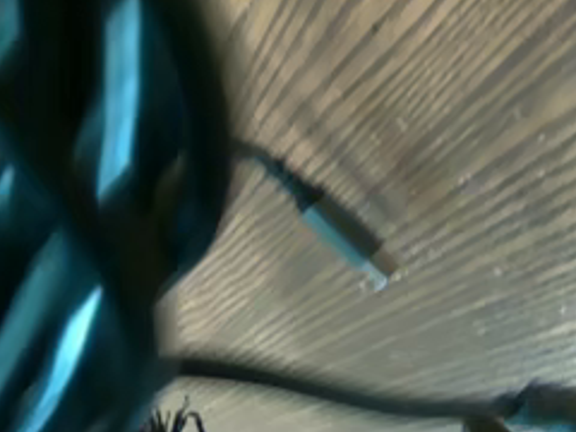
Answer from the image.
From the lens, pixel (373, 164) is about 205 mm away.
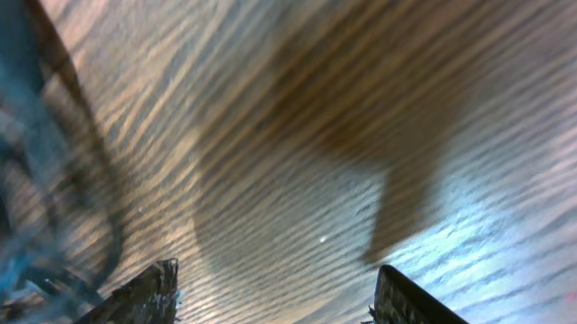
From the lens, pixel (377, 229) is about 100 mm away.
